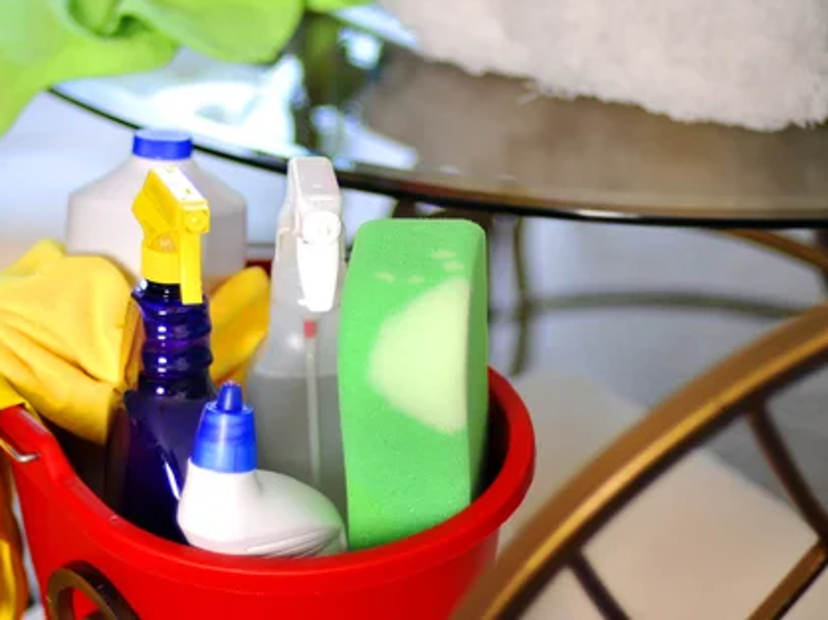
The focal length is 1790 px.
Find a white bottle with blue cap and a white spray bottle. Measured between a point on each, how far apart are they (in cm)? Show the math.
White bottle with blue cap: at (119, 222), depth: about 112.9 cm
White spray bottle: at (304, 335), depth: about 103.3 cm
Offset across the image: about 13.2 cm
Depth offset = 112.9 - 103.3 = 9.6 cm
Distance = sqrt(offset across the image^2 + depth offset^2) = sqrt(13.2^2 + 9.6^2) = 16.3 cm
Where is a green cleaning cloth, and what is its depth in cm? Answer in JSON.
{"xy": [125, 2], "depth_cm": 144.1}
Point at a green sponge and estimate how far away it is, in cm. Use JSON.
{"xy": [414, 375], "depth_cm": 94.5}
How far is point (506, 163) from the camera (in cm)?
123.7
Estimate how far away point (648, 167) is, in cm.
122.6
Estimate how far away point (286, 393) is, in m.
1.043
